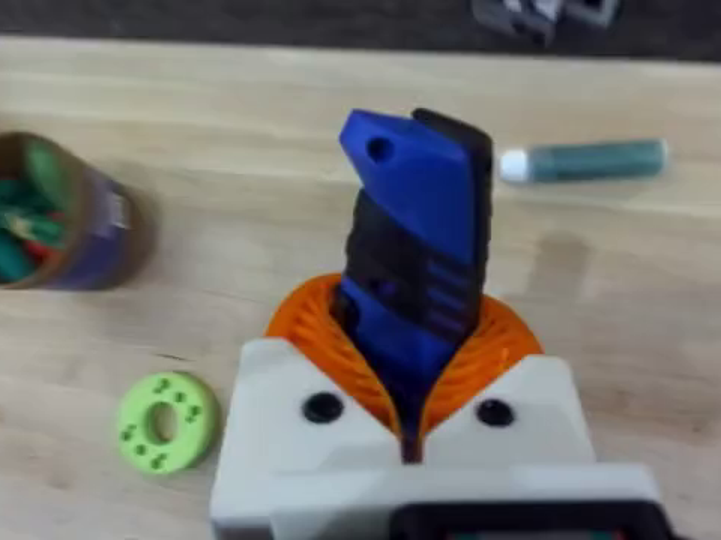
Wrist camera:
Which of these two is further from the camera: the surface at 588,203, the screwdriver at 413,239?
surface at 588,203
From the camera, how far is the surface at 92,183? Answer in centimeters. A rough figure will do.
49
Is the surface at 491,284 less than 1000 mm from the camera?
yes
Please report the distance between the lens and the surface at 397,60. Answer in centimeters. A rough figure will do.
54
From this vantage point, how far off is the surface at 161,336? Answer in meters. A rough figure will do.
0.54
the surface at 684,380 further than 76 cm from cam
no
